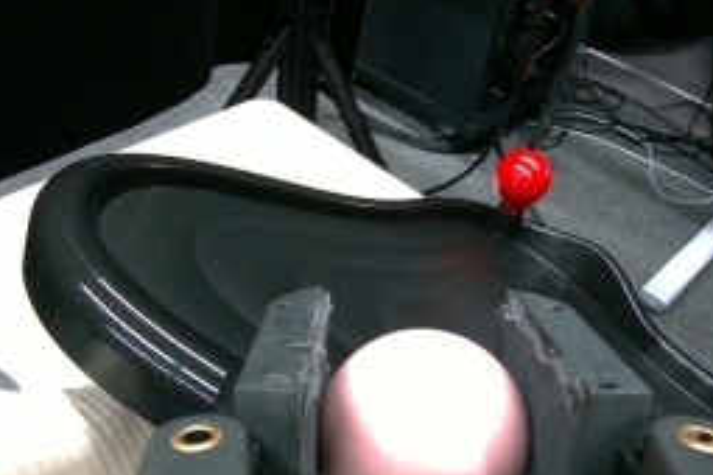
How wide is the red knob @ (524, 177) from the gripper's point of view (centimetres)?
2.9 centimetres
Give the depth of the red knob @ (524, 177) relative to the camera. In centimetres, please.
32.4 centimetres
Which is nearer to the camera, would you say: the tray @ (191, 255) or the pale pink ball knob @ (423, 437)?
the pale pink ball knob
